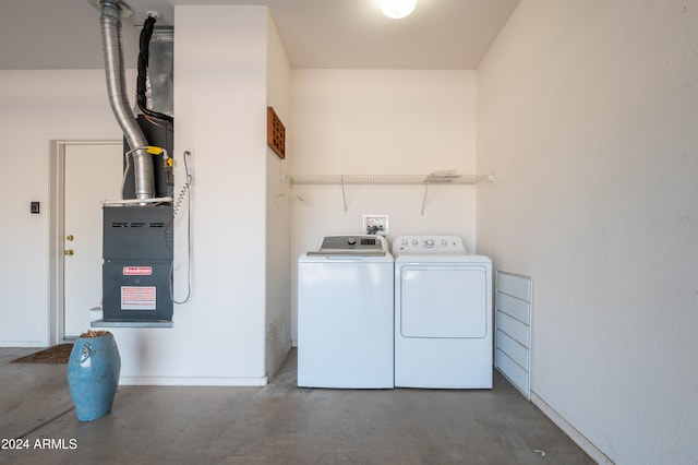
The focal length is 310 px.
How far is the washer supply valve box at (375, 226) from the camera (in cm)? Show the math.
Edges: (363, 225), (388, 225)
Actual span ≈ 24.4 cm
Apparent span = 388 − 363 = 25 px
Distance = focal length × actual span ÷ apparent span = 310 × 24.4 ÷ 25 = 302.6 cm
